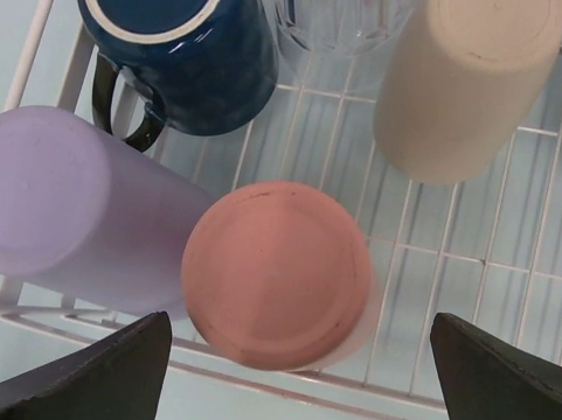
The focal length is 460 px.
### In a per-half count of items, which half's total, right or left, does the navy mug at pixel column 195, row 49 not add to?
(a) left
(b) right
b

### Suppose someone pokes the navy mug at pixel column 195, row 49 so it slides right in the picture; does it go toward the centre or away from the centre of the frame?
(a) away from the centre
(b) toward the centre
b

